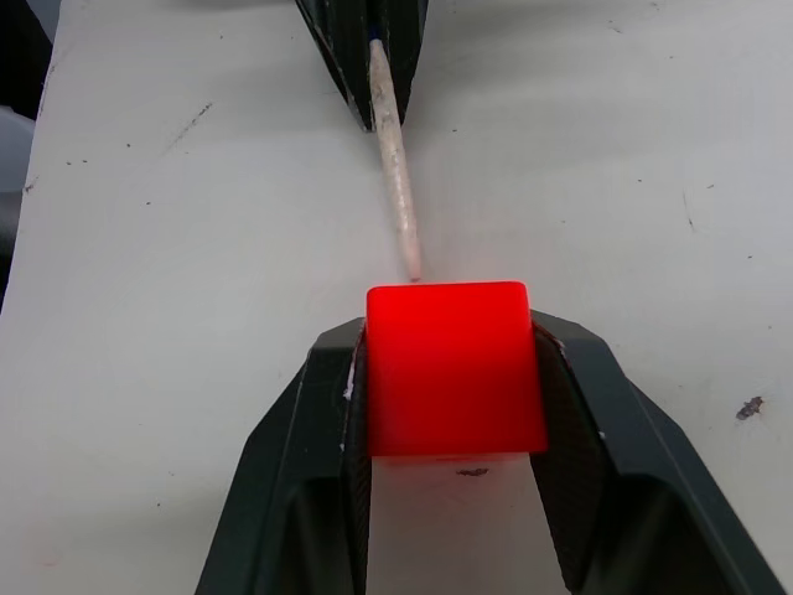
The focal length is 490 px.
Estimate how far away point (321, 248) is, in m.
0.111
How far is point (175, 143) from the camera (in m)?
0.125
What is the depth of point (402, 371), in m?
0.080
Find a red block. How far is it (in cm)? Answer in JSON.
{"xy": [452, 378], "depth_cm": 7.9}
